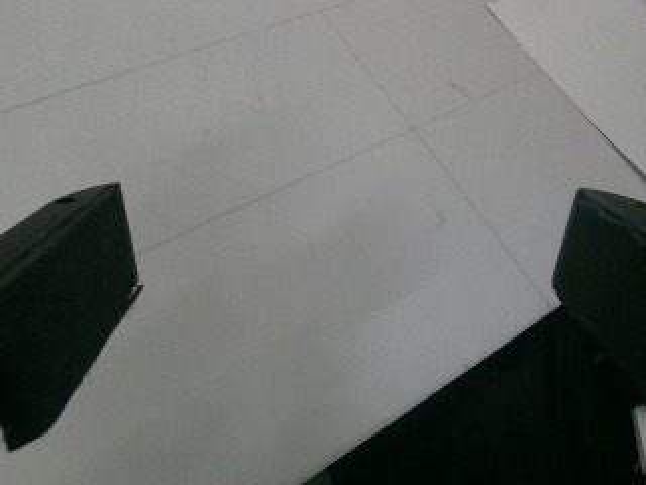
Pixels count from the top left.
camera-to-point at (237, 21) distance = 23.7 centimetres
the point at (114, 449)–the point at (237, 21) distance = 21.3 centimetres
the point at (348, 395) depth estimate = 16.7 centimetres
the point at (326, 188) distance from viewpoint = 20.3 centimetres
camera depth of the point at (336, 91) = 22.7 centimetres
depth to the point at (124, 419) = 15.3 centimetres
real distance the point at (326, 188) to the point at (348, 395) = 9.1 centimetres
